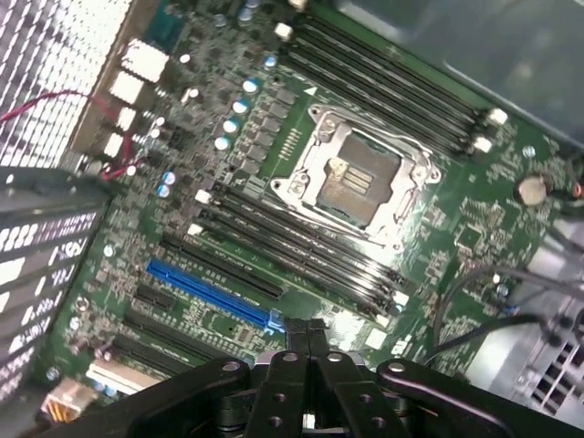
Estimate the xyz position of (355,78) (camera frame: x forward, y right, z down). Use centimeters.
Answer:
(23.9, 4.3, -9.6)

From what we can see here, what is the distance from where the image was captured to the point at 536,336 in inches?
11.14

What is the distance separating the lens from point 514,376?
0.941ft

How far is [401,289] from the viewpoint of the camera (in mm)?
256

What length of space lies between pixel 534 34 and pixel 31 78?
0.768 ft

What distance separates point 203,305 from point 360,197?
0.134 m

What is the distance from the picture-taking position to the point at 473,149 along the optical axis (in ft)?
0.776

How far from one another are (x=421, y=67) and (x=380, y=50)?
0.030m

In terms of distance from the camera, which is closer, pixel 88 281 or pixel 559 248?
pixel 88 281

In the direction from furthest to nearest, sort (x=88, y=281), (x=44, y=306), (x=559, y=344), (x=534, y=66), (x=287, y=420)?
1. (x=559, y=344)
2. (x=88, y=281)
3. (x=44, y=306)
4. (x=534, y=66)
5. (x=287, y=420)

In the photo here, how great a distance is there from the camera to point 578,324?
0.271 metres

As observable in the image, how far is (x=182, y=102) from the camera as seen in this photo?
23.6cm

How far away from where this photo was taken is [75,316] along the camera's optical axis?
0.829 feet

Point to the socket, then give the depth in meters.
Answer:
(356, 179), 0.247 meters

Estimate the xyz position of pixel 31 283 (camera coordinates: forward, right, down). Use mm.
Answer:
(197, -144, 33)

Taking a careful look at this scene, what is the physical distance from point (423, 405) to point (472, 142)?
196 mm

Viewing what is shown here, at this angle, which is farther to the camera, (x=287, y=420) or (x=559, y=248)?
(x=559, y=248)

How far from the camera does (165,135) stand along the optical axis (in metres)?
0.239
